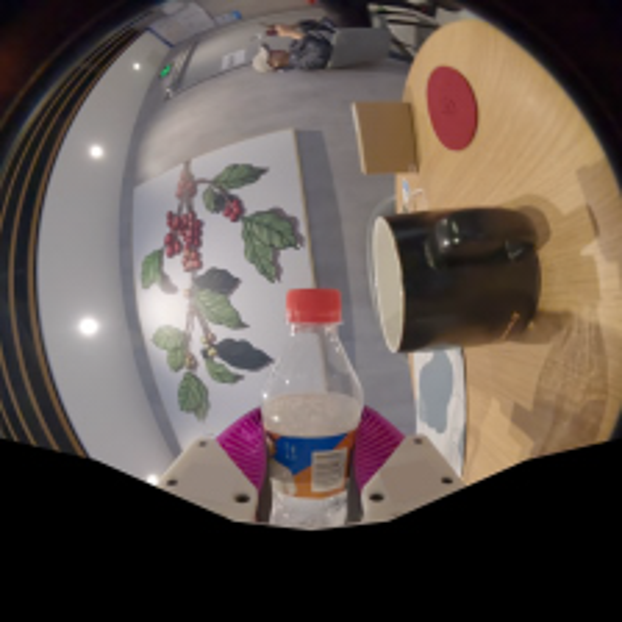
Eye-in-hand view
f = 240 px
If you stretched a string from the spot at (245, 120) straight to the spot at (226, 354), how long would it be?
A) 0.95 metres B) 1.45 metres
-> B
Depth to the spot at (245, 120), please.
A) 0.67 metres B) 1.13 metres
-> B
What's the camera's distance to the spot at (165, 181)?
A) 0.76 metres B) 1.21 metres C) 0.47 metres D) 1.92 metres
-> B
How far away does the spot at (256, 181) sit from the point where this was shot?
A) 1.15 metres B) 0.56 metres
-> A
In this picture, how far from the camera is the spot at (348, 273)?
A) 2.44 metres B) 1.20 metres
-> B
How far into the scene is the spot at (387, 404), counting from the camera?
A) 2.77 metres B) 1.28 metres C) 0.27 metres D) 0.59 metres
-> B
Tell me how far it is between the spot at (395, 370) and the spot at (387, 404).
A) 0.10 metres B) 0.05 metres C) 0.02 metres D) 0.21 metres
-> D
